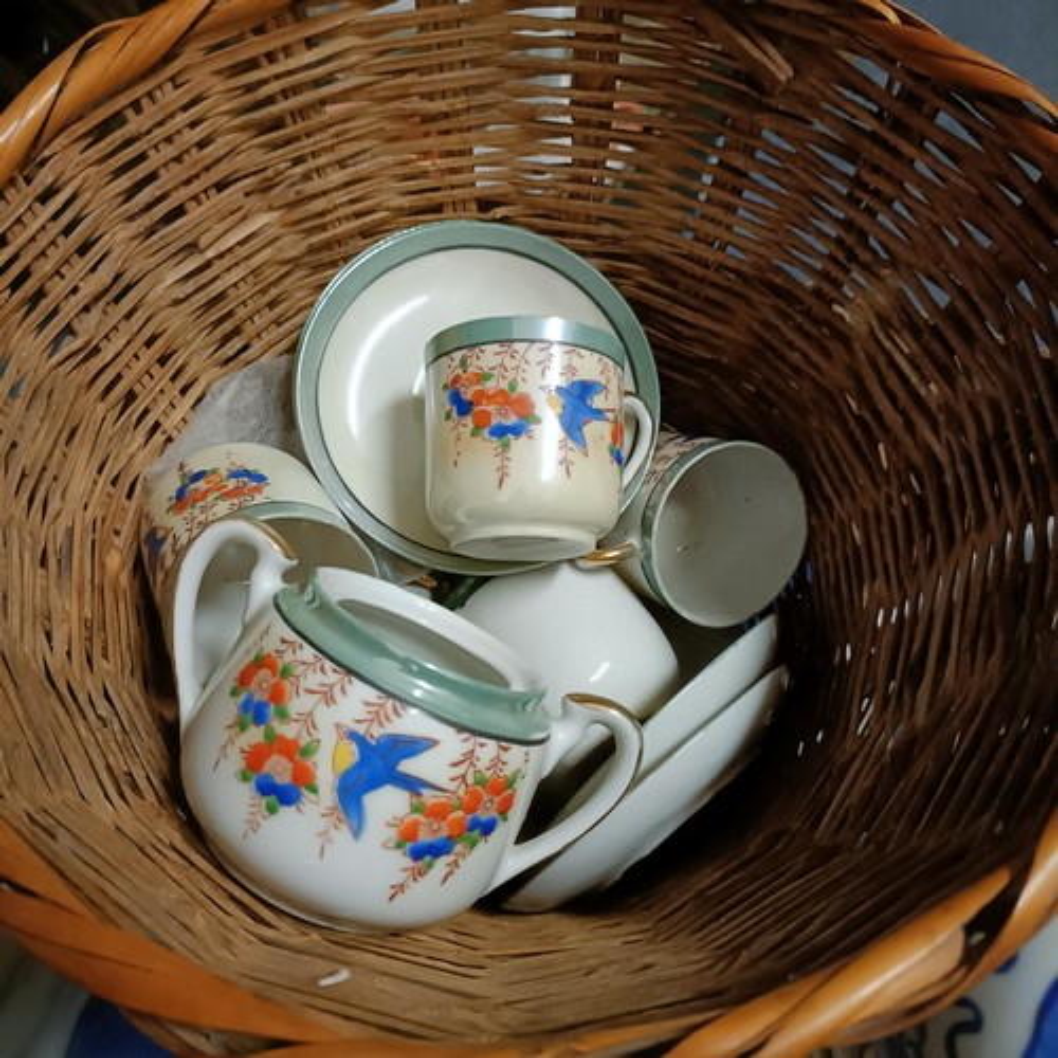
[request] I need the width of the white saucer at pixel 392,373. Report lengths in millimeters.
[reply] About 123 mm.
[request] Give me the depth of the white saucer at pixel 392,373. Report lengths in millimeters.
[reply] About 609 mm.
